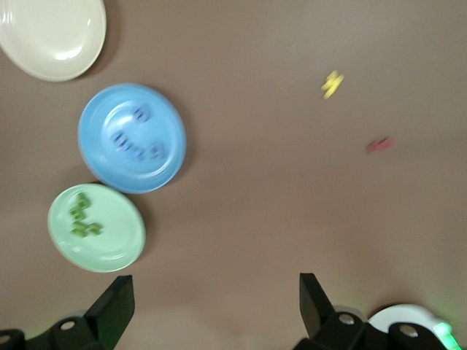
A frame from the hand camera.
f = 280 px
To face the blue plate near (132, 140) head-on, the hand should translate 18.0 centimeters to the left and 8.4 centimeters up.
The blue plate appears at a camera distance of 53.2 centimeters.
